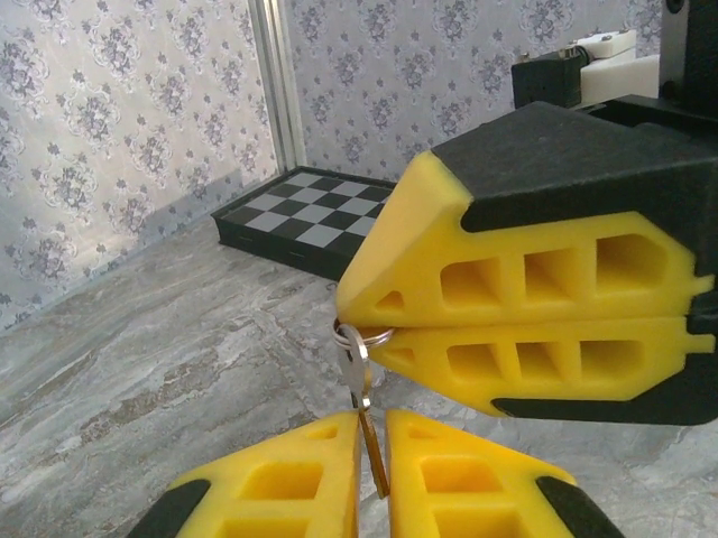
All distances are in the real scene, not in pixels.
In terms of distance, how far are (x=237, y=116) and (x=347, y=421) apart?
0.715 m

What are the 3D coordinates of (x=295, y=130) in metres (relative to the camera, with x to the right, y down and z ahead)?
(-0.124, -0.250, 0.790)

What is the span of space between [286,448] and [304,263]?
43.3 cm

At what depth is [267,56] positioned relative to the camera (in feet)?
2.357

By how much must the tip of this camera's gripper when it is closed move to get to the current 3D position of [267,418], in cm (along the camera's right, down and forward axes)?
(-7.7, 8.1, 25.0)

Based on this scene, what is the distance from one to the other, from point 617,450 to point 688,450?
47 millimetres

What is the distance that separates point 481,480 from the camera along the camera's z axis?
70 mm

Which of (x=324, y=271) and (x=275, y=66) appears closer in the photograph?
(x=324, y=271)

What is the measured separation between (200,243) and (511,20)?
19.11 inches

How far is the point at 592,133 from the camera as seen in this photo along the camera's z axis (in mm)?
77

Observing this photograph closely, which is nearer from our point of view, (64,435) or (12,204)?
(64,435)

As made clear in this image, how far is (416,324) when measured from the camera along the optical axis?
3.32 inches

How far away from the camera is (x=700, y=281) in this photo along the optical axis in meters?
0.065

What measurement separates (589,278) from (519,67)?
0.110 m

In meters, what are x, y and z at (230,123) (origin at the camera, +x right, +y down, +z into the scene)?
(-0.214, -0.234, 0.701)

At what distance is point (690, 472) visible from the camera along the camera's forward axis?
0.935 feet

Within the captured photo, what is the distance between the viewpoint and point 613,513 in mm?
267

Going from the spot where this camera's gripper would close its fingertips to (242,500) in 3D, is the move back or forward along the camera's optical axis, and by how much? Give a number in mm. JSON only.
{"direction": "back", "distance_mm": 33}

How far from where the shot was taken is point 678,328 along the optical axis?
7.0cm

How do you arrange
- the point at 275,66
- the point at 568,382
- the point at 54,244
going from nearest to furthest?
the point at 568,382, the point at 54,244, the point at 275,66

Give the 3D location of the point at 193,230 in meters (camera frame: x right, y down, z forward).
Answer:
(-0.240, -0.055, 0.616)

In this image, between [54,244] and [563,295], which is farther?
[54,244]

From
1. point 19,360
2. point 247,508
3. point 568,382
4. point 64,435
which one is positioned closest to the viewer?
point 247,508

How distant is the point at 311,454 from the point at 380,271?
1.31 inches

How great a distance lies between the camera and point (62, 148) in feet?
1.627

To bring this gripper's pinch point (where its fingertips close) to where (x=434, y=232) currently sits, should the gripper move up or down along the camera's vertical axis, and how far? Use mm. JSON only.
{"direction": "up", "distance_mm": 41}

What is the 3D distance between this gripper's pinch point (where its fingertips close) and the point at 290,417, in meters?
0.268
